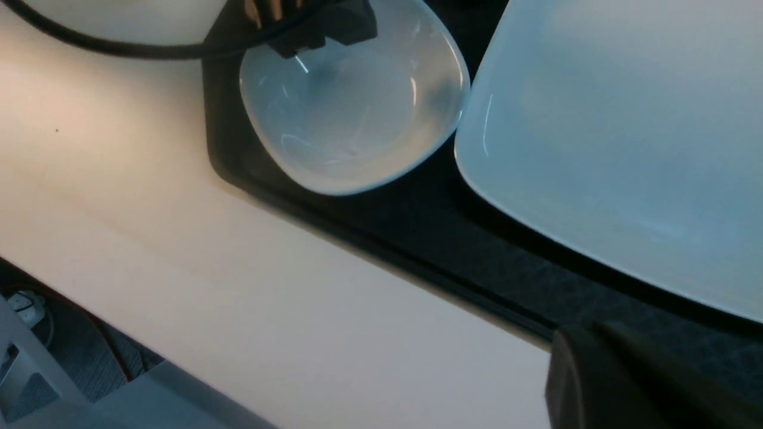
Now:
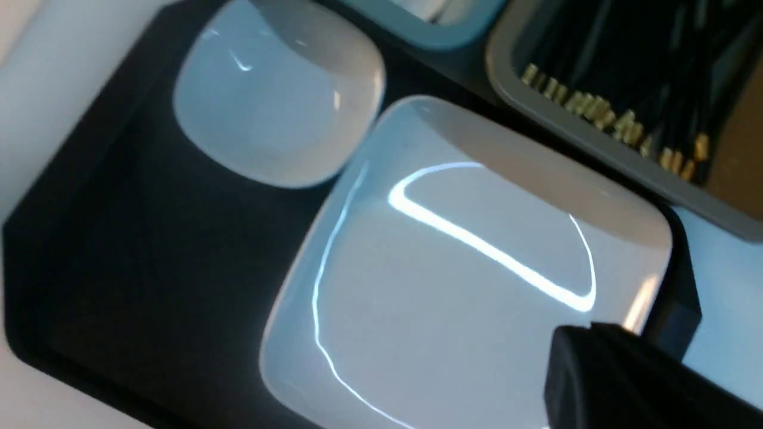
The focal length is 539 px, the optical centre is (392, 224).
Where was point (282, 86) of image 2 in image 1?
out of view
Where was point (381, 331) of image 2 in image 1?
[597, 137]
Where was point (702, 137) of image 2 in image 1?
out of view
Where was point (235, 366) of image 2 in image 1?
[430, 183]
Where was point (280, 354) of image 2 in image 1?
[480, 163]
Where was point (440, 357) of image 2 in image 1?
[678, 162]
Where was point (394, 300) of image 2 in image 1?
[610, 101]
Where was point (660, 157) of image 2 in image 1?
out of view
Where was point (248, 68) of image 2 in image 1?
out of view
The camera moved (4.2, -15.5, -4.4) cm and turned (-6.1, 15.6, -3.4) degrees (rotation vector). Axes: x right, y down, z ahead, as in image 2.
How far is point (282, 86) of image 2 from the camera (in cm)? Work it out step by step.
Same point in image 1: out of view, so can't triangulate
Estimated depth ≈ 38.0 cm
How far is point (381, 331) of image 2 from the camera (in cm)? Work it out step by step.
Same point in image 1: (597, 137)
Lens distortion: small
Corrected for the turn = (597, 137) rotated by (6.1, -15.6, 3.4) degrees = (450, 92)
Disparity in y = 92 - 331 = -239 px
Pixels from centre = 92 - 224 = -132 px
Depth = (focal length · move down - pixels from centre · move ahead) / disparity = (539 · (-15.5) - (-132) · (-4.4)) / (-239) = (-8354.5 - 580.8) / (-239) = -8935.3 / (-239) = 37.4 cm
